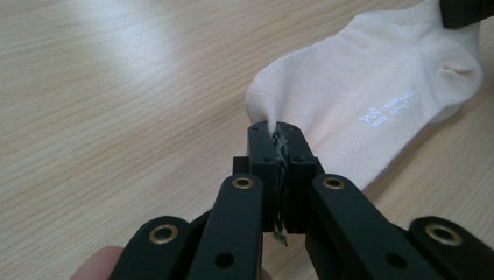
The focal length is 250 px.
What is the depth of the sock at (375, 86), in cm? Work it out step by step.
Real size ≈ 7.9 cm
Edge pixels: (334, 36), (415, 133)
Size in the image = √((415 - 334)² + (133 - 36)²) = 126 px
Depth = focal length × real size / size in the image = 250 × 7.9 / 126 = 15.7 cm
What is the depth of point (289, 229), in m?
0.086
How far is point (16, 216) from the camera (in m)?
0.126
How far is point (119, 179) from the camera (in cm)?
14.1
